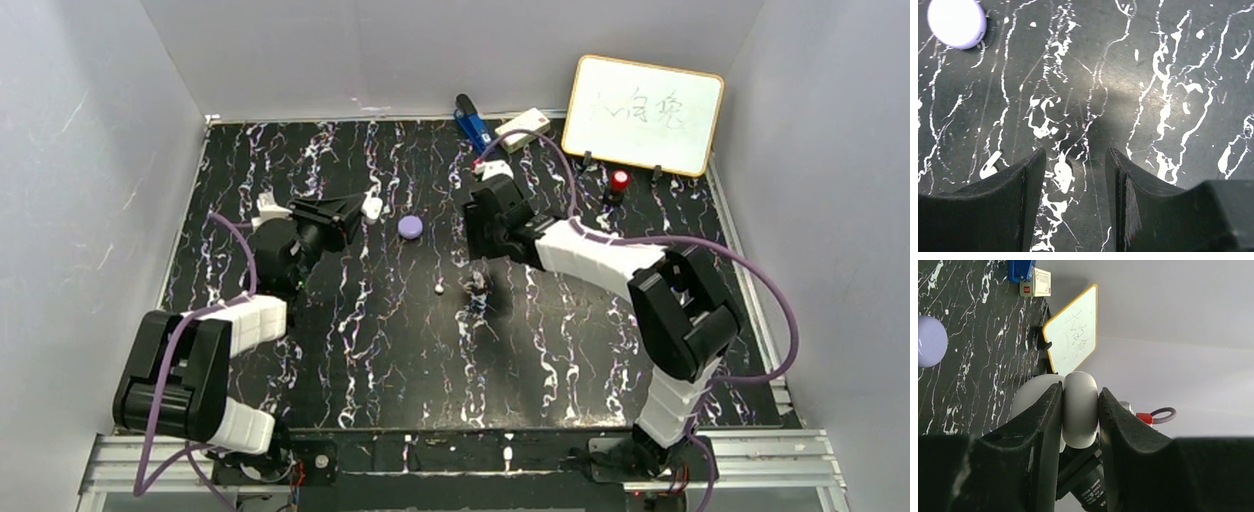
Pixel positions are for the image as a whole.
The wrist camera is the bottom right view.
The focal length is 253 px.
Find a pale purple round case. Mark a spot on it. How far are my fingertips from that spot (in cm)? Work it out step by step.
Where the fingertips would meet: pixel (1080, 391), depth: about 14.9 cm
Pale purple round case: pixel (923, 341), depth: about 22.6 cm
Ahead = object depth - fingertip depth = 22.6 - 14.9 = 7.7 cm
Right of the fingertips: about -14.3 cm
Down from the fingertips: about -3.5 cm
Distance = sqrt(ahead^2 + right^2 + down^2) = sqrt(7.7^2 + (-14.3)^2 + (-3.5)^2) = 16.6 cm
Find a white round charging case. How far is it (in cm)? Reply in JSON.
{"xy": [1080, 412], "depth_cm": 13.0}
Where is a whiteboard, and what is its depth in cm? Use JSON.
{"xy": [1072, 335], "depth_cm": 72.7}
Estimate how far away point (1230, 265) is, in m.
0.575
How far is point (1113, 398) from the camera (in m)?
0.121
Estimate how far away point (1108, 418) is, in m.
0.096
